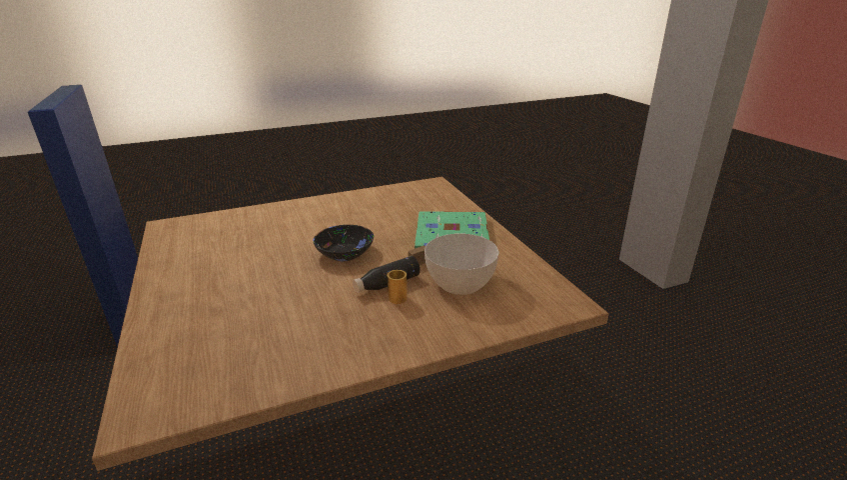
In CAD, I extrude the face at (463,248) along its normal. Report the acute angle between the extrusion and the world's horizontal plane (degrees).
16
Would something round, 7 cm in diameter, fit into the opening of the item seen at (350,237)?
Yep.
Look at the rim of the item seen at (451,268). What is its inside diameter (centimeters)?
16
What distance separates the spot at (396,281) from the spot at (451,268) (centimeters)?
19
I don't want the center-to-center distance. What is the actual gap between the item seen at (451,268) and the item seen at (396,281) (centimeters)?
5
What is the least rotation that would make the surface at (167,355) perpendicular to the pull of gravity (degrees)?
0
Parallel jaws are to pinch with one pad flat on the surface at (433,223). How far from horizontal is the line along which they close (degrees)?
90
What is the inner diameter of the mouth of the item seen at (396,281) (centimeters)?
4
